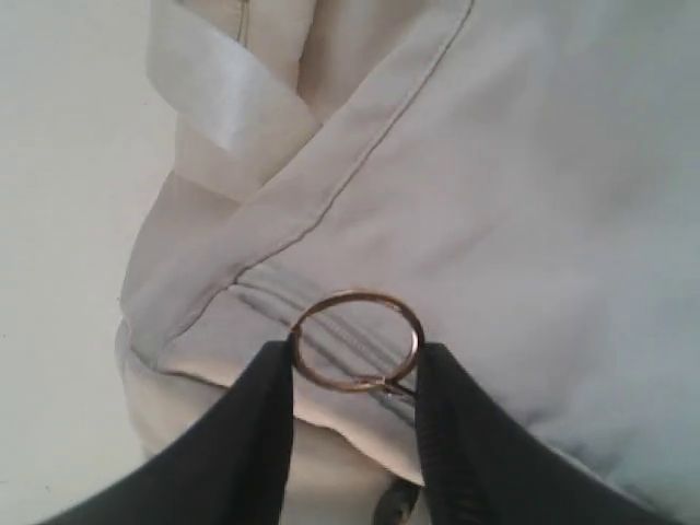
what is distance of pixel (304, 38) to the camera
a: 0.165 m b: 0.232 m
b
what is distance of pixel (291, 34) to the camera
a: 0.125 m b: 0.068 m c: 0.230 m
c
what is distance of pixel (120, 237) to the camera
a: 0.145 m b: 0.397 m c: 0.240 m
b
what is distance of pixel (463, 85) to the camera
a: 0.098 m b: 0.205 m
b
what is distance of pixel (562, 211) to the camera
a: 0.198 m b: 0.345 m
a
